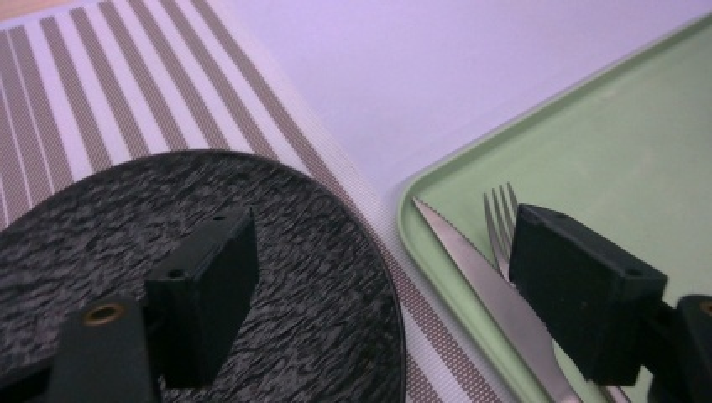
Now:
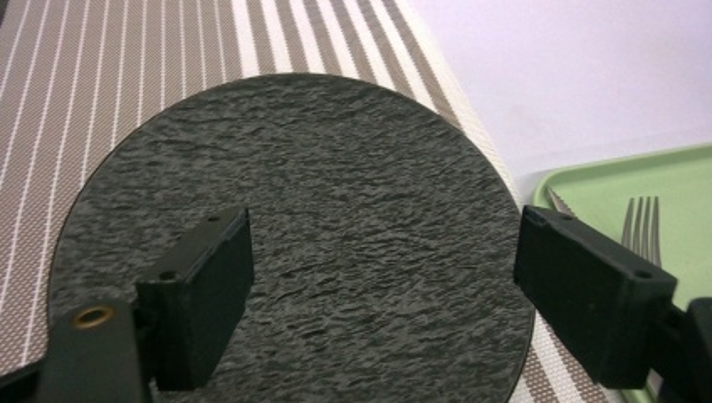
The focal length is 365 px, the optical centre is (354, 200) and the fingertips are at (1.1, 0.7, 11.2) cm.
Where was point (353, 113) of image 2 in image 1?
[191, 188]
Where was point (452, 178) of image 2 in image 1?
[307, 228]
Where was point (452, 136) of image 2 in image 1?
[297, 182]
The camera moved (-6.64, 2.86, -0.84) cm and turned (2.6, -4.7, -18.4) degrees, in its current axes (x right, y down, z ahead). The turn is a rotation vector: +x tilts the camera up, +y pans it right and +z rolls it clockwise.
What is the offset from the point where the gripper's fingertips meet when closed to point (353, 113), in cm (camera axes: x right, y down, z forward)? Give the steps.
In image 1: (191, 188)
Lens distortion: small
Corrected for the turn = (191, 188) rotated by (-2.6, 4.7, 18.4) degrees = (235, 160)
Parallax in x = 235 − 353 = -118 px
Pixels from centre = 235 − 354 = -119 px
Depth = (focal length × move right − pixels from centre × move ahead) ÷ parallax = (365 × (-6.64) − (-119) × (-0.84)) ÷ (-118) = (-2423.6 − 99.96) ÷ (-118) = -2523.56 ÷ (-118) = 21.4 cm
Right of the camera = (x − centre x) × depth ÷ focal length = (353 − 354) × 21.4 ÷ 365 = -0.1 cm
Down from the camera = (y − centre y) × depth ÷ focal length = (113 − 200) × 21.4 ÷ 365 = -5.1 cm
Offset = (right, down, depth) − fingertips = (-0.1, -5.1, 21.4) − (1.1, 0.7, 11.2) = (-1.2, -5.8, 10.2) cm
Would closing now pinch that exact spot? no
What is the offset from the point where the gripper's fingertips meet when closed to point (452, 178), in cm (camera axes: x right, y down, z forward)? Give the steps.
In image 1: (307, 228)
Lens distortion: small
Corrected for the turn = (307, 228) rotated by (-2.6, 4.7, 18.4) degrees = (328, 233)
Parallax in x = 328 − 452 = -124 px
Pixels from centre = 328 − 354 = -26 px
Depth = (focal length × move right − pixels from centre × move ahead) ÷ parallax = (365 × (-6.64) − (-26) × (-0.84)) ÷ (-124) = (-2423.6 − 21.84) ÷ (-124) = -2445.44 ÷ (-124) = 19.7 cm
Right of the camera = (x − centre x) × depth ÷ focal length = (452 − 354) × 19.7 ÷ 365 = 5.3 cm
Down from the camera = (y − centre y) × depth ÷ focal length = (178 − 200) × 19.7 ÷ 365 = -1.2 cm
Offset = (right, down, depth) − fingertips = (5.3, -1.2, 19.7) − (1.1, 0.7, 11.2) = (4.2, -1.9, 8.5) cm
Would closing now pinch that exact spot? no
